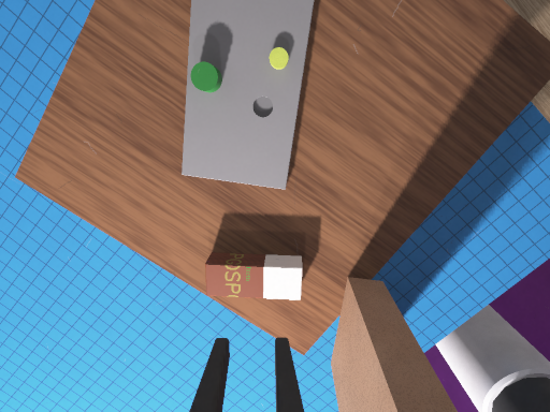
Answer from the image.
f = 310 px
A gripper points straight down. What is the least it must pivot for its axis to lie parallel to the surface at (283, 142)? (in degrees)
Roughly 90°.
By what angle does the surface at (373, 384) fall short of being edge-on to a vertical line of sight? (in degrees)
Roughly 0°.
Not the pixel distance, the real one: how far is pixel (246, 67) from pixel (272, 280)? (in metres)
Roughly 0.18 metres.
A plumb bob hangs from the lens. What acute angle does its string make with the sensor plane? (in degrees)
Roughly 74°.
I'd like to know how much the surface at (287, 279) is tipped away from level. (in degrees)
Roughly 0°.
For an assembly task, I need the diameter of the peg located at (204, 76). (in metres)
Roughly 0.02 metres.
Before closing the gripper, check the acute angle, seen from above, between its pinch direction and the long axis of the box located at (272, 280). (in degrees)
Roughly 1°.
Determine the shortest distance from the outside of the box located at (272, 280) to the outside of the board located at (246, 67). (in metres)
Roughly 0.07 metres.
